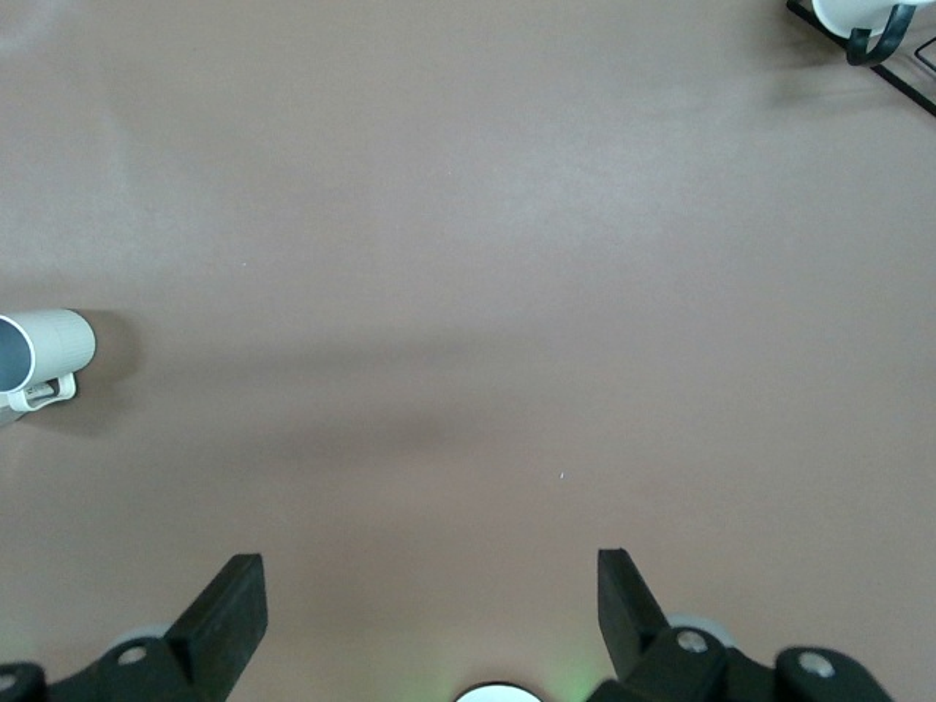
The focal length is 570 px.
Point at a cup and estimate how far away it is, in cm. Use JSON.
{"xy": [47, 344], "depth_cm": 58.0}
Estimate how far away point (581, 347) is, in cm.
63.8
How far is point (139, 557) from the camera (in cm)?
71.4
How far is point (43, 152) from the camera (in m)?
0.630
